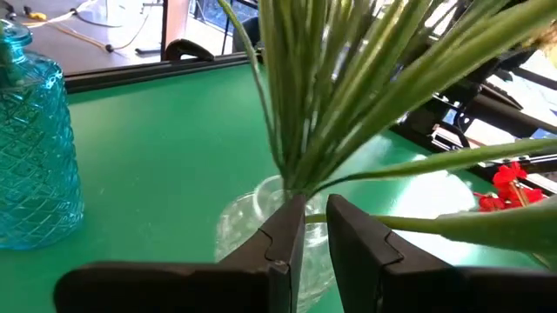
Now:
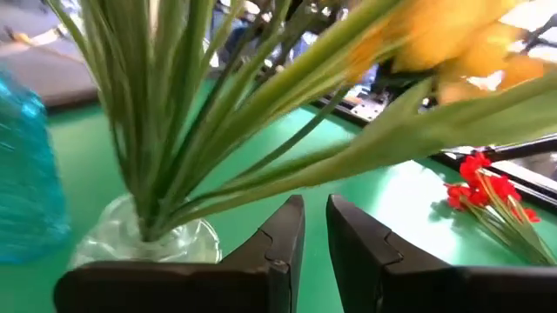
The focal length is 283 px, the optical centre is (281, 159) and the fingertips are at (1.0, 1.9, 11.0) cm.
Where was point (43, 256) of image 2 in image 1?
[55, 244]
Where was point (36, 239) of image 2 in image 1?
[49, 227]
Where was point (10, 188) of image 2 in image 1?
[25, 170]
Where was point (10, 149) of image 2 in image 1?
[24, 124]
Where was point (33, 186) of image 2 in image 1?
[49, 169]
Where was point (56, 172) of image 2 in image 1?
[73, 155]
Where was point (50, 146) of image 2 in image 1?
[69, 126]
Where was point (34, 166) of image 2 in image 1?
[51, 146]
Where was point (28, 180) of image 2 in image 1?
[45, 162]
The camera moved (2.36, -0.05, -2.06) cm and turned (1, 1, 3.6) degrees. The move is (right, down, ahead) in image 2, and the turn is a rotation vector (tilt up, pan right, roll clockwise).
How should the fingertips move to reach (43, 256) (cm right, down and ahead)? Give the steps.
Match in image 1: (55, 244)
Lens distortion: small
With the camera's turn undone = (55, 244) rotated by (-1, -1, -3.6) degrees = (52, 265)
Disparity in x = 52 - 43 = 9 px, too small to triangulate
Depth: about 20.7 cm
Right of the camera: about -17.7 cm
Down from the camera: about 7.2 cm
Offset = (right, down, depth) - fingertips = (-17.7, 7.2, 20.7) - (1.0, 1.9, 11.0) = (-18.7, 5.3, 9.7) cm
Between the fingers? no
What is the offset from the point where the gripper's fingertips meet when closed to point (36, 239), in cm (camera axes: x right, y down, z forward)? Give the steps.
Match in image 1: (49, 227)
Lens distortion: small
With the camera's turn undone = (49, 227) rotated by (-1, -1, -3.6) degrees = (44, 248)
Disparity in y = 248 - 239 = 9 px, too small to triangulate
Depth: about 19.9 cm
Right of the camera: about -17.5 cm
Down from the camera: about 5.7 cm
Offset = (right, down, depth) - fingertips = (-17.5, 5.7, 19.9) - (1.0, 1.9, 11.0) = (-18.5, 3.8, 8.9) cm
Between the fingers? no
